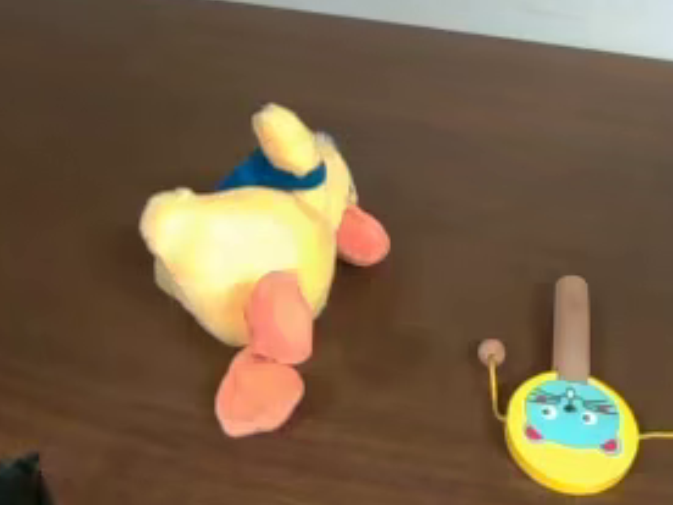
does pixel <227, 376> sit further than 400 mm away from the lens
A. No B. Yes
A.
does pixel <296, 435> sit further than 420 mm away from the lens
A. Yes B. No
B.
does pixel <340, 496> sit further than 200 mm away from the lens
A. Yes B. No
A.
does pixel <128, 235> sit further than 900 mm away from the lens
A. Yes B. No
B.
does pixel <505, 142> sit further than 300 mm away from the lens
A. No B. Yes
B.
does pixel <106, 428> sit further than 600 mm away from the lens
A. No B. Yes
A.
